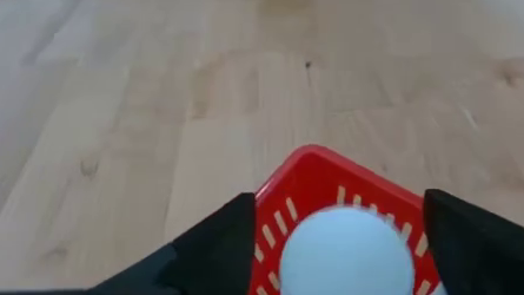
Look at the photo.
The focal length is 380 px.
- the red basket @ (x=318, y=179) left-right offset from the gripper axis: left: 0.4 centimetres
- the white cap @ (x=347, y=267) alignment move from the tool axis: right: 0.2 centimetres, down: 0.9 centimetres
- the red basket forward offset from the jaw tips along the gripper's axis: 3.9 centimetres
